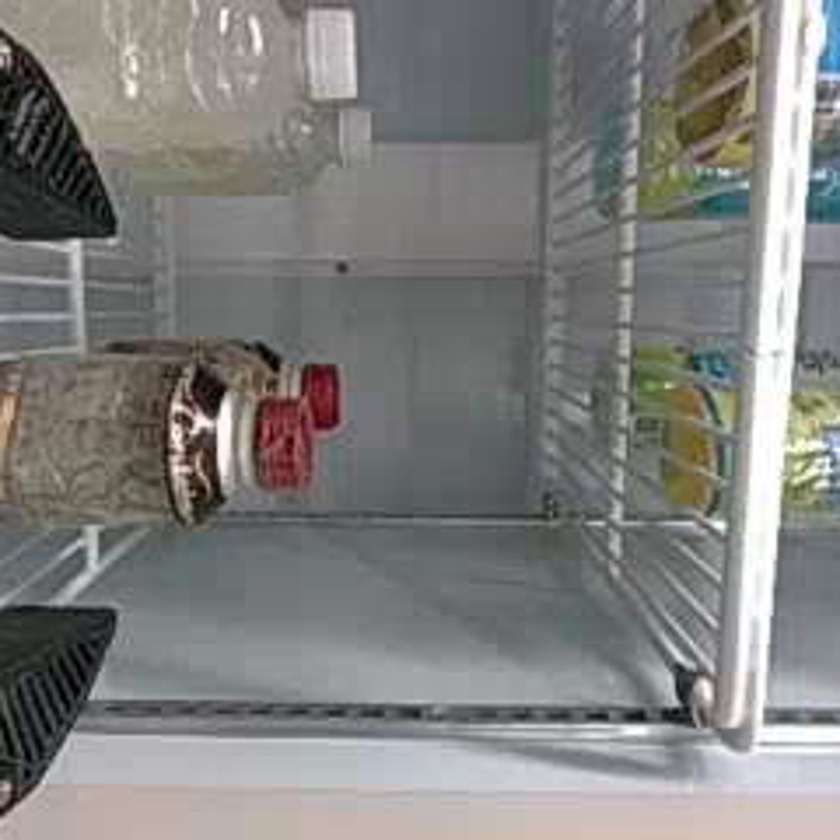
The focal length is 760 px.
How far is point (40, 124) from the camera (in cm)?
15.5
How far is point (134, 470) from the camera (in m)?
0.28
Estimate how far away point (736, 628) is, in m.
0.24
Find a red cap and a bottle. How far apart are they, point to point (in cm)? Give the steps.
Red cap: pixel (285, 418), depth ≈ 29.6 cm
Bottle: pixel (106, 439), depth ≈ 28.0 cm
Offset across the image ≈ 6.4 cm
Depth offset = 29.6 − 28.0 = 1.6 cm
Distance = √(offset across the image² + depth offset²) = √(6.4² + 1.6²) = 6.6 cm
